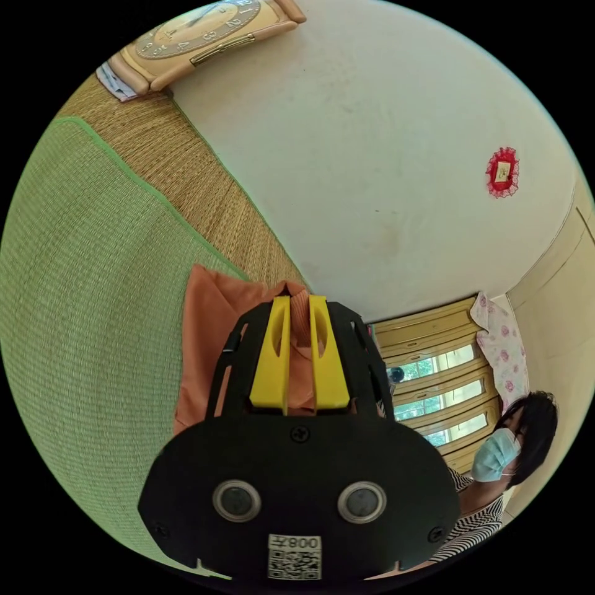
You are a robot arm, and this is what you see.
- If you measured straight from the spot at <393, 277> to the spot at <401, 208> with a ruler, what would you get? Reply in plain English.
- roughly 54.8cm
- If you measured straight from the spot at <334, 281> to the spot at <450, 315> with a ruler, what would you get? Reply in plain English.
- roughly 155.2cm
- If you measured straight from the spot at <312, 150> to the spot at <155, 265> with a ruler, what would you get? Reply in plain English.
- roughly 49.9cm
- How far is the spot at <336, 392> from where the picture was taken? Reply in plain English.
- Approximately 6.5cm.
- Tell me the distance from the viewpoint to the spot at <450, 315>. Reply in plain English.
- Its depth is about 150.1cm.
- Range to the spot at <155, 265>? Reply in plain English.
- Depth: 22.1cm.
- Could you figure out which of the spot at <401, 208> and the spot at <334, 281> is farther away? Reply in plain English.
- The spot at <334, 281> lies farther out.
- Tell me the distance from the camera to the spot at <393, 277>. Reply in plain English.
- Maybe 103.9cm.
